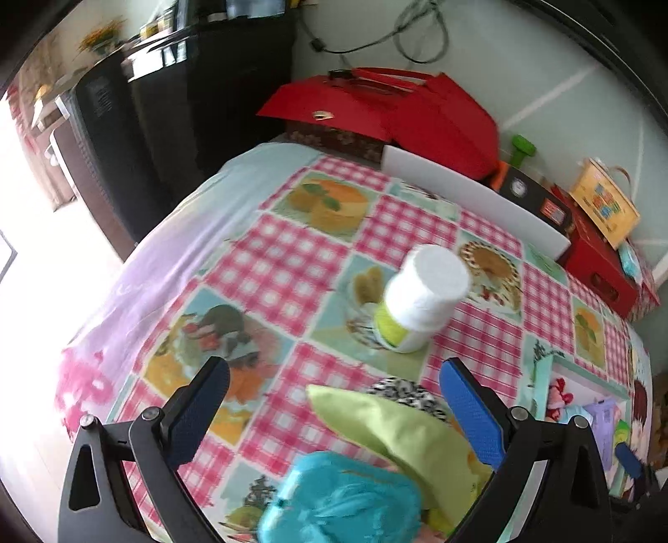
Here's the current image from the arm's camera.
Between point 404,331 and point 136,301, the lens is nearest to point 404,331.
From the lens, point 242,226 is about 0.303 m away.
Point 243,483 has a depth from the camera of 0.163 m.
The direct distance between point 136,301 and point 242,226 works out to 0.163 m.
The extra depth of point 259,166 over point 238,477 is 0.214 m.
Point 165,188 appears at a camera distance of 0.524 m.
